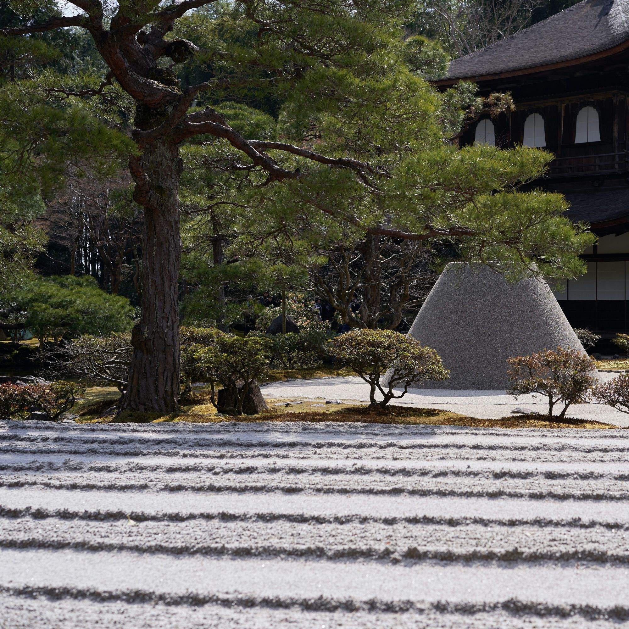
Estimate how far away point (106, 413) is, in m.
7.680
